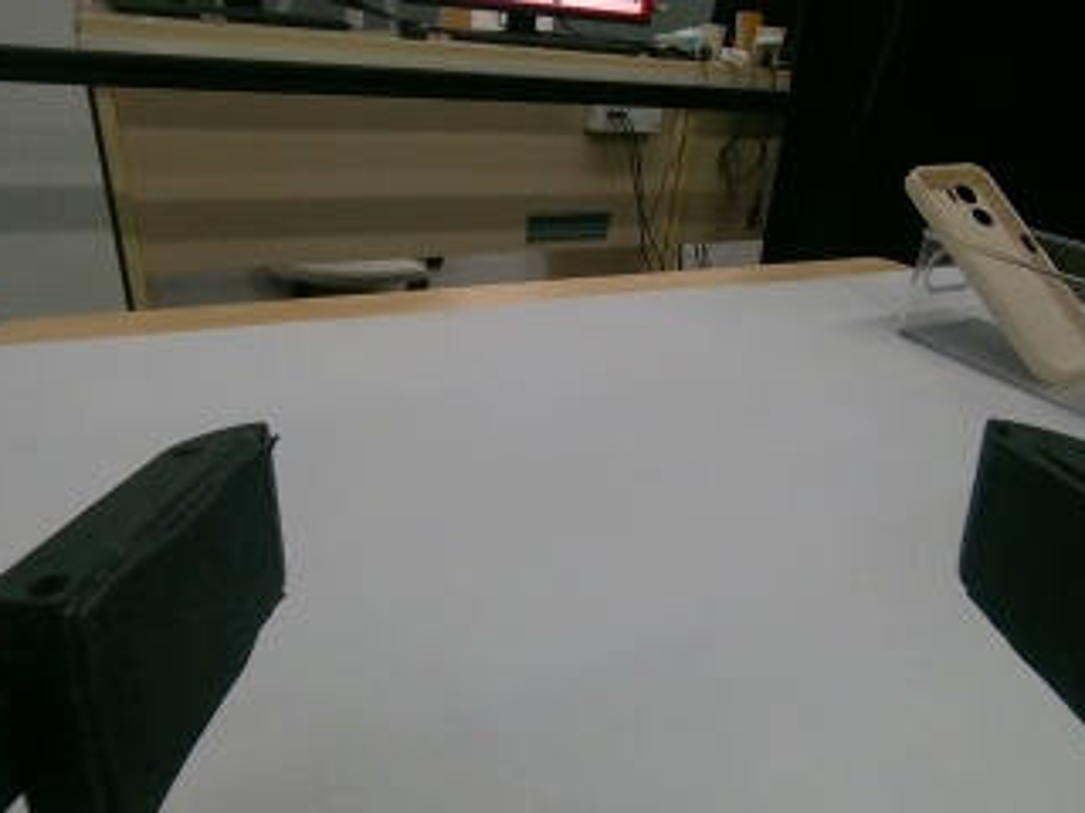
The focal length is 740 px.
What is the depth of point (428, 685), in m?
0.214
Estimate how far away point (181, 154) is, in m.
1.296
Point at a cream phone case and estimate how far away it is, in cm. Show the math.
Location: (1059, 343)
Edge pixels: (934, 167), (1084, 377)
Size in pixels = sqrt((1084 - 934)^2 + (377 - 167)^2) = 258 px
True size: about 17.1 cm
Depth = focal length * true size / size in pixels = 740 * 17.1 / 258 = 49.0 cm
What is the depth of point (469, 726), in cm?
20.3
